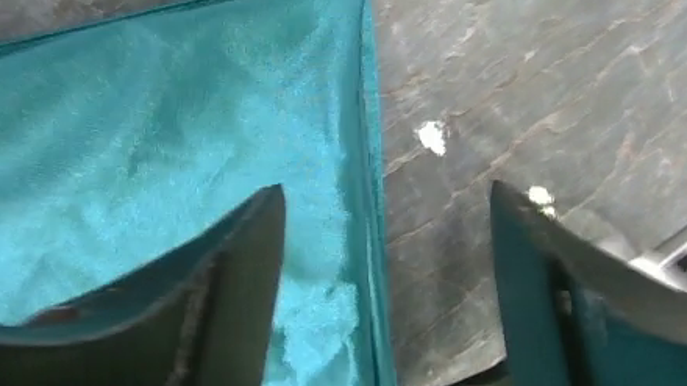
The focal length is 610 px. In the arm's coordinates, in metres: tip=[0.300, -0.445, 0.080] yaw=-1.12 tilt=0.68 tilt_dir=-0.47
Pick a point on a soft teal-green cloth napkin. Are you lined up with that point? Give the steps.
Soft teal-green cloth napkin: pixel (52, 161)
Spot straight below the gripper: (278, 102)
Gap right in the image ≈ -0.066 m
Gap up in the image ≈ -0.001 m
Image right, in the arm's axes = (cos(yaw), sin(yaw)) = (cos(-1.12), sin(-1.12)) = (0.436, -0.900)
Image up, in the arm's axes = (-sin(yaw), cos(yaw)) = (0.900, 0.436)
Move = gap right · image right + gap up · image up = -0.066 · (0.436, -0.900) + (-0.001) · (0.900, 0.436) = (-0.030, 0.059) m
Goal = tip + move = (0.300, -0.445) + (-0.030, 0.059) = (0.270, -0.386) m
Distance to move = √((-0.030)² + 0.059²) = 0.066 m
Lined up (within 0.02 m)? 0.066 ≥ 0.02, so no
